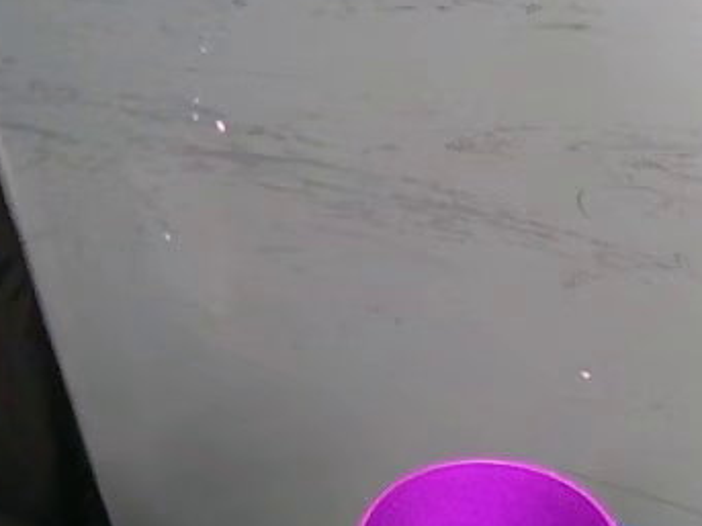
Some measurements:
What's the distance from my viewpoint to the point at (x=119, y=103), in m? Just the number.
0.73
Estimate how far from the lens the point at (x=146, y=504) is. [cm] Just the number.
98
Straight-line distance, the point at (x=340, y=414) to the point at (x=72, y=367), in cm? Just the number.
38
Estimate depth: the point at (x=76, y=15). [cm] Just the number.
72
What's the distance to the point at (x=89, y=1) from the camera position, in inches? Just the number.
28
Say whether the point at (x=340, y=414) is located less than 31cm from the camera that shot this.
No.
